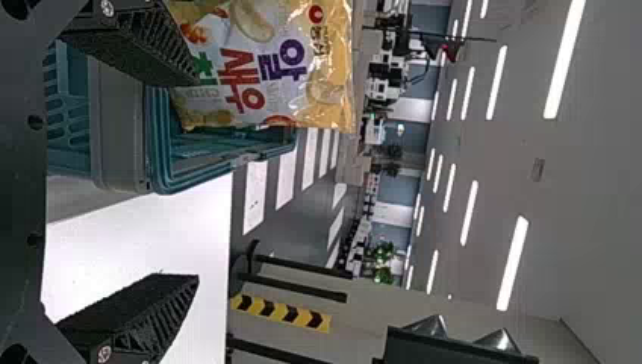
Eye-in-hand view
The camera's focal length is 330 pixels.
- depth offset pixel (418, 106) relative to pixel (400, 15): 14 ft
- camera depth of pixel (474, 190): 20 ft
- farther object (pixel (606, 167) | pixel (571, 147)): pixel (571, 147)
- measured depth of pixel (451, 217): 25 ft
- pixel (270, 281) distance to camera: 8 ft
